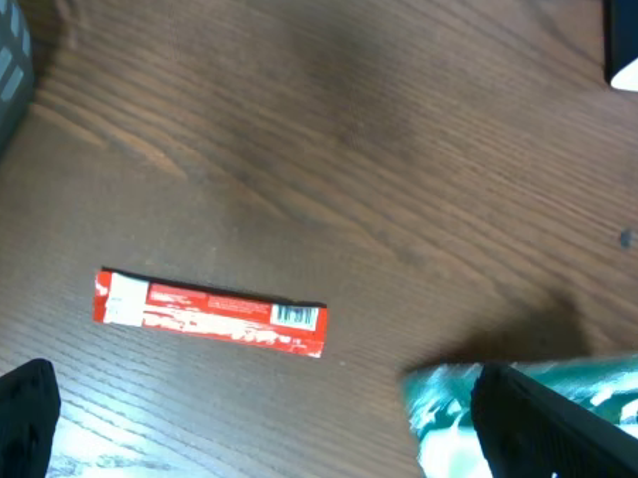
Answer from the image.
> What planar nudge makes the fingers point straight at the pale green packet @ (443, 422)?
Shift 0.124 metres right and 0.185 metres down.
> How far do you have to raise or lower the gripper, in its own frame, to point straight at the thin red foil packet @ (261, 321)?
The gripper's vertical error to the thin red foil packet @ (261, 321), expressed in its own frame, is 0.128 metres down.
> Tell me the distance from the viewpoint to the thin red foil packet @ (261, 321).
Roughly 0.318 metres from the viewpoint.
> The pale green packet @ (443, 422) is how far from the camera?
The pale green packet @ (443, 422) sits about 0.310 metres away.
